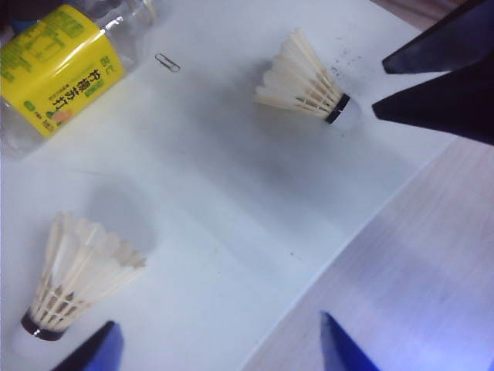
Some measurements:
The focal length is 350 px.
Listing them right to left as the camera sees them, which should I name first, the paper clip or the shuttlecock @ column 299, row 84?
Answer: the shuttlecock
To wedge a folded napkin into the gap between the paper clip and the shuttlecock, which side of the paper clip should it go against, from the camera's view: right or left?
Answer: right
